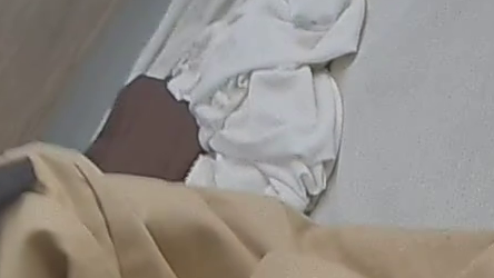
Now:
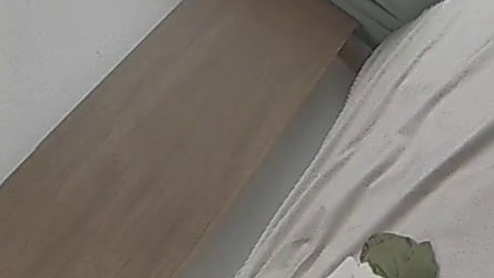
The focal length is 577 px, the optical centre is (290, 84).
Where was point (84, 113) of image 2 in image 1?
out of view
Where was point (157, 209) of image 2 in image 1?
out of view
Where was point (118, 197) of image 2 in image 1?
out of view
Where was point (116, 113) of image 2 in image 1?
out of view
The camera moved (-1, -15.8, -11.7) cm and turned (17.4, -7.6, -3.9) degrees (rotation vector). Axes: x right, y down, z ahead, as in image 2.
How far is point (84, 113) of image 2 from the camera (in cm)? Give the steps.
Match in image 1: out of view, so can't triangulate
Estimated depth ≈ 119.5 cm
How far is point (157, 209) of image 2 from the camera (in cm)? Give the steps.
Match in image 1: out of view, so can't triangulate
Estimated depth ≈ 117.0 cm
